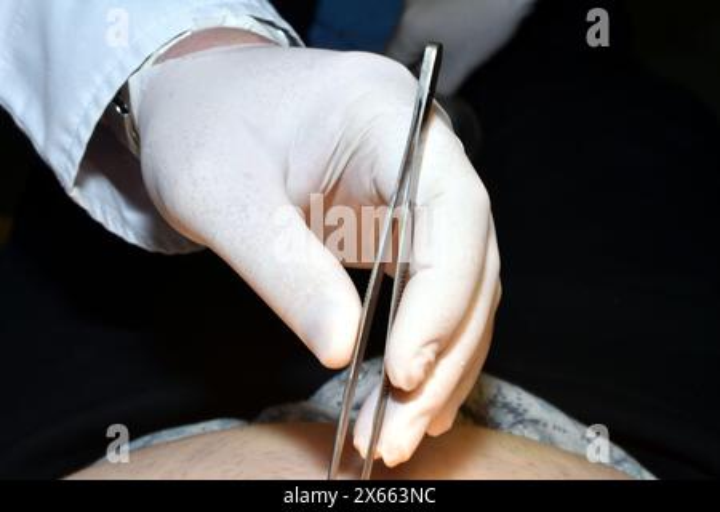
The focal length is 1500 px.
Q: Need to know the nearer one: the white latex glove located at [348, 157] or the point at [492, 400]. Answer in JSON.
A: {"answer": "white latex glove located at [348, 157]"}
Q: Which of the point at [573, 245] or the metal tweezers is the shorter distance from the camera? Answer in JSON.
A: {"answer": "metal tweezers"}
Q: At what distance from the camera does the point at [335, 152] appear? Measure in centimeters. Answer in JSON.
A: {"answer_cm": 59}
Q: How far is it from the metal tweezers located at [402, 264] over to the white latex glove located at [348, 157]? Measure in centimeters. Answer in JSON.
A: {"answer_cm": 6}
Q: How far off is the point at [231, 112] from whoever took this picture? Measure in centimeters. Answer in JSON.
A: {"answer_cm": 58}
